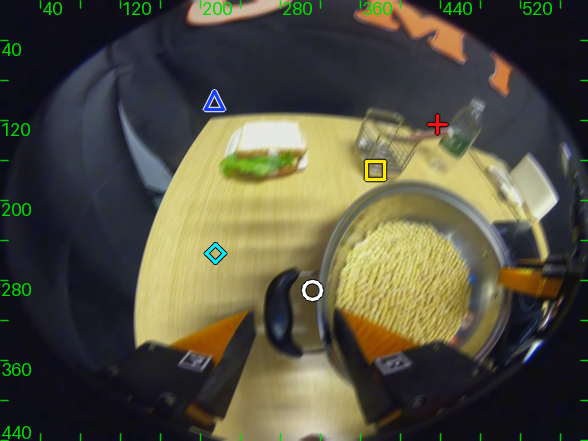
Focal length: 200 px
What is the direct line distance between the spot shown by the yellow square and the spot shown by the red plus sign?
about 384 millimetres
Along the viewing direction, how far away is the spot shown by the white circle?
about 193 millimetres
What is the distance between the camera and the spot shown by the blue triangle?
about 383 millimetres
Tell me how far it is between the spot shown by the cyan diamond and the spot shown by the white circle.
about 119 millimetres
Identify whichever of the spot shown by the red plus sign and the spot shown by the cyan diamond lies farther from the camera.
the spot shown by the red plus sign
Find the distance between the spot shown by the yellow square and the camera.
about 277 millimetres
